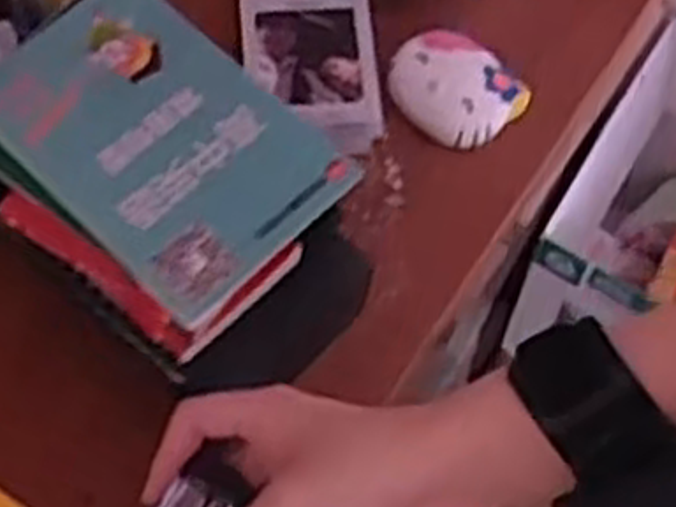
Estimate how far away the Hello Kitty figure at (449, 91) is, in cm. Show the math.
Endpoints: (403, 43), (500, 133)
True size ≈ 6.5 cm
Apparent size = √((500 - 403)² + (133 - 43)²) = 132 px
Focal length ≈ 1270 px
Distance from the camera = focal length × true size / apparent size = 1270 × 6.5 / 132 = 62.5 cm
